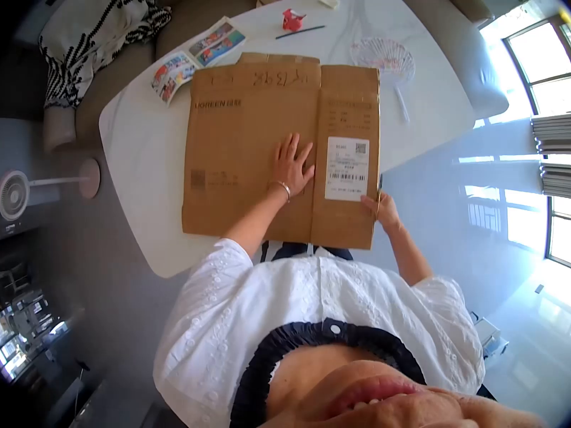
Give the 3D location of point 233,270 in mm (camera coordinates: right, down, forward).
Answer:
(-70, 75, 278)

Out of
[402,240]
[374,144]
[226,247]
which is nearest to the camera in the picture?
[226,247]

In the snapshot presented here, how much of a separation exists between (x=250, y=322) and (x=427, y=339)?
184mm

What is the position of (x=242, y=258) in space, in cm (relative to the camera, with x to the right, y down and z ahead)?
(-6.3, 6.5, 31.3)

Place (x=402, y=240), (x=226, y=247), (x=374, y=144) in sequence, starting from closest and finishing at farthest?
(x=226, y=247) < (x=402, y=240) < (x=374, y=144)

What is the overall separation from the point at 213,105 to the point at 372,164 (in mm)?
446

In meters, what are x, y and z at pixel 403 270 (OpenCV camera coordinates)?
(0.247, 0.119, 0.403)

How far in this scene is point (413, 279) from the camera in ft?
1.198

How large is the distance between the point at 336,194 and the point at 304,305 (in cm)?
34.5

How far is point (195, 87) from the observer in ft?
1.696

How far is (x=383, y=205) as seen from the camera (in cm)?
45.8

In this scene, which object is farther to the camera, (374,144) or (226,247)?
(374,144)

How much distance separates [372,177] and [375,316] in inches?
14.52

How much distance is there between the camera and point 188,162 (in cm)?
55.7

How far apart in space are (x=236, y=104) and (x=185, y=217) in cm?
34.2

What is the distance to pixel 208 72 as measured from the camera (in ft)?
1.659

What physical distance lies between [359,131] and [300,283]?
0.402 meters

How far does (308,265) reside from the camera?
0.989ft

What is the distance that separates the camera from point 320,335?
0.621ft

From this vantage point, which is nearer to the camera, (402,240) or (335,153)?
(402,240)

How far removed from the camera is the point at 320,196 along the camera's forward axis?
0.529 metres

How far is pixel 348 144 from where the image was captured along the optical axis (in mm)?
493

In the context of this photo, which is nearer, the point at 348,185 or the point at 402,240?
the point at 402,240
